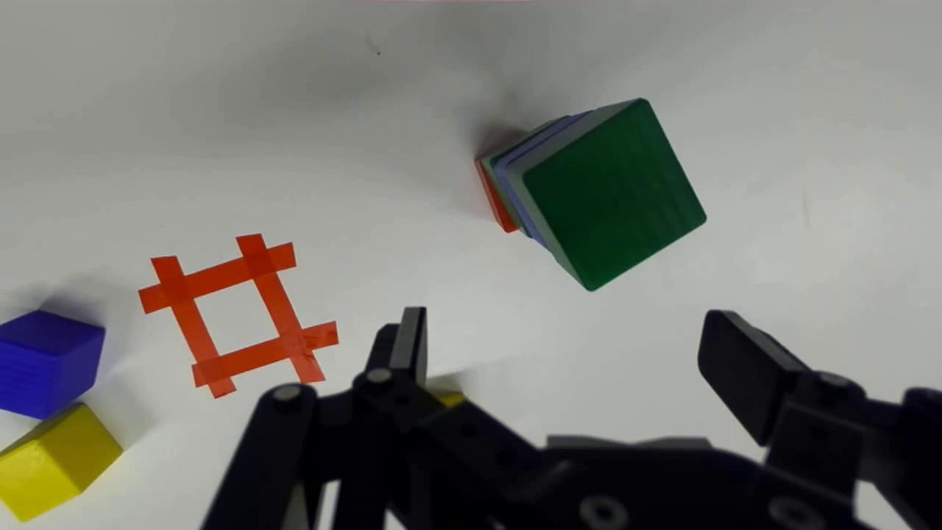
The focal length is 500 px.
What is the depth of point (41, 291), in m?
0.366
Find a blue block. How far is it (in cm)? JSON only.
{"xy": [47, 365], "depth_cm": 32.7}
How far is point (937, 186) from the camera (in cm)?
39.4
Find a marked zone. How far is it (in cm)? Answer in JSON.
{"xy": [221, 277], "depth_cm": 37.2}
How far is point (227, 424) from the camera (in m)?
0.398
